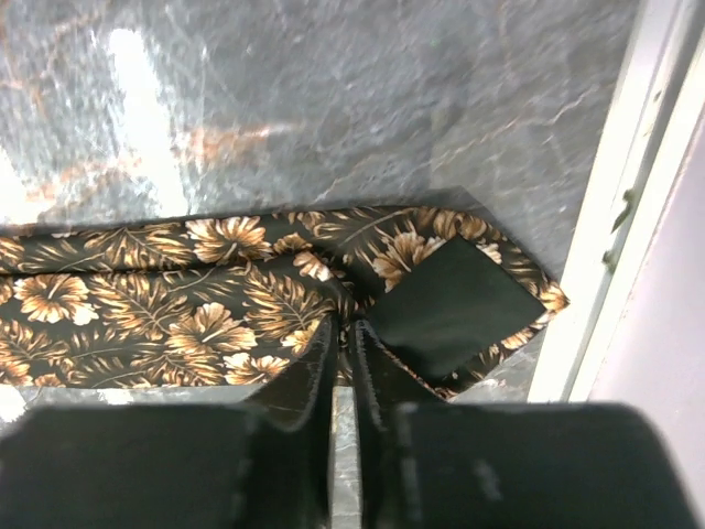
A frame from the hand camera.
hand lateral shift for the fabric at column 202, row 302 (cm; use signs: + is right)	-5
